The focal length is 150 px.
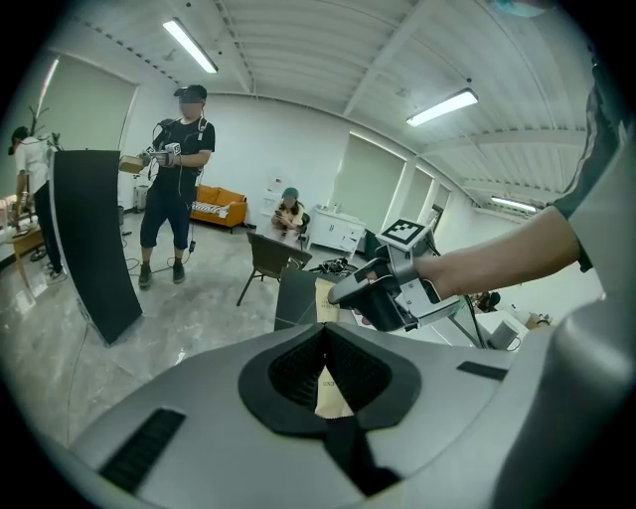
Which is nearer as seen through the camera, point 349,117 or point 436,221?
point 349,117

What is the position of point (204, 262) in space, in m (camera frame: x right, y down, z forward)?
(-1.303, 0.144, 1.453)

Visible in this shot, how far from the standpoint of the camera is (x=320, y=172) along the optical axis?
9.281 ft

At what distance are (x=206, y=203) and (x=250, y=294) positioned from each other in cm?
225.2

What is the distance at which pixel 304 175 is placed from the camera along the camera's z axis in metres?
2.794

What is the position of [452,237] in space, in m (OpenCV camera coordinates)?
(4.134, -0.410, 3.767)

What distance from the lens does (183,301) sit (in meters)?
0.927

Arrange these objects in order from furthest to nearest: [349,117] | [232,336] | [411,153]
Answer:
[411,153]
[349,117]
[232,336]

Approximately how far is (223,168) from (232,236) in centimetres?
144.3

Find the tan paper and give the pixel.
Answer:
(329, 391)

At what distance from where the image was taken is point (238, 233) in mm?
2512

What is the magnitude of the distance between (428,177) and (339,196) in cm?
253.4

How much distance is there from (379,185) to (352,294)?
3578 mm

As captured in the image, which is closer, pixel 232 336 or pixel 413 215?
pixel 232 336

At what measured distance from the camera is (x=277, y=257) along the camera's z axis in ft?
3.271

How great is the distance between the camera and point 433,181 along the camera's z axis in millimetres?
3212

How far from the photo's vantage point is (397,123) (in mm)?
2183

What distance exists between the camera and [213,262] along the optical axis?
4.990ft
